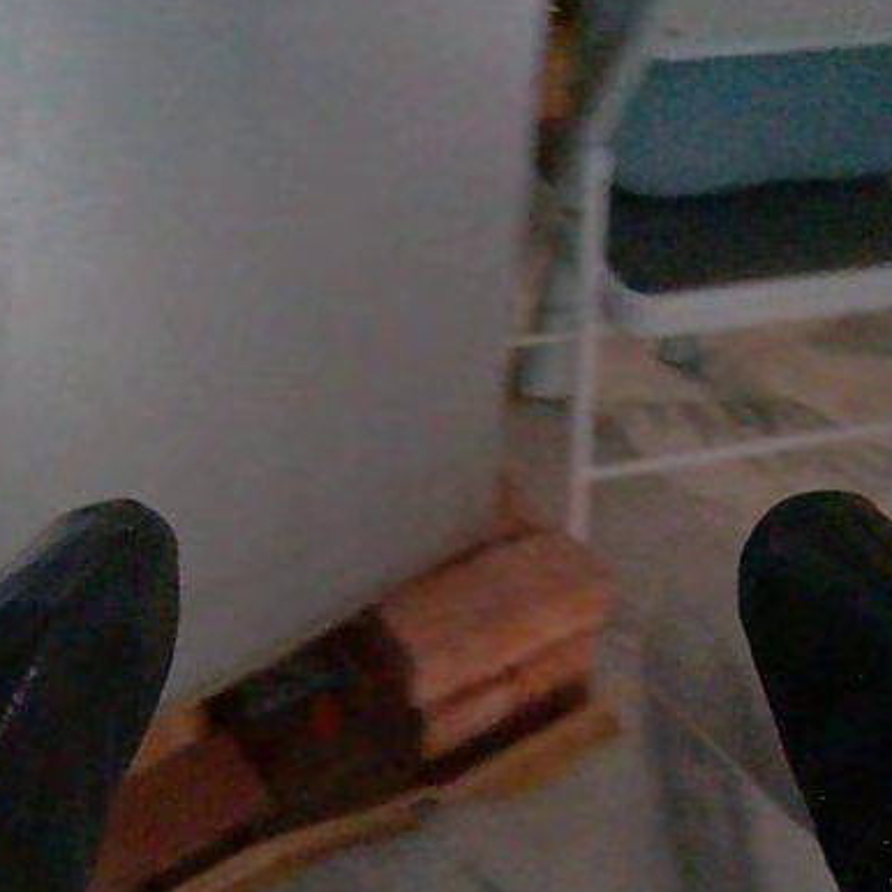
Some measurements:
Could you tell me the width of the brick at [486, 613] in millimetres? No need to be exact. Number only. 96
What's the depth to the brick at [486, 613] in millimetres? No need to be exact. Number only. 800
